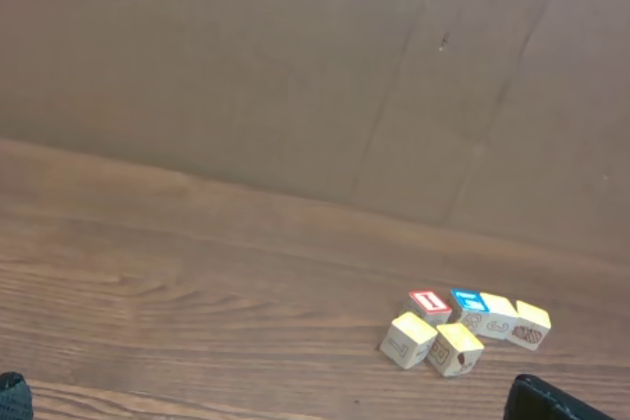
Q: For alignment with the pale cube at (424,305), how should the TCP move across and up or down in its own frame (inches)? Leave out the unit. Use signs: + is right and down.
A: [+5.7, +6.1]
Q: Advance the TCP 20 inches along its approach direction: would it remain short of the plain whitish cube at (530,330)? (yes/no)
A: no
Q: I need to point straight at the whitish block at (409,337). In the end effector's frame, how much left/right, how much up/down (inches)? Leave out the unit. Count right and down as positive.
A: [+4.6, +6.2]
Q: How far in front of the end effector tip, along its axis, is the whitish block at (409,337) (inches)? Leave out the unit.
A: 8.6
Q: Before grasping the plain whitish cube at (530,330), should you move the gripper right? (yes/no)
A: yes
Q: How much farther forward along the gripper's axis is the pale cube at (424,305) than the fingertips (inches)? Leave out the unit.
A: 10.3
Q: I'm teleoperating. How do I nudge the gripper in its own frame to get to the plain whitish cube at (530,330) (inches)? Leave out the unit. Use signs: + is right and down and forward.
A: [+9.9, +7.5, +10.7]
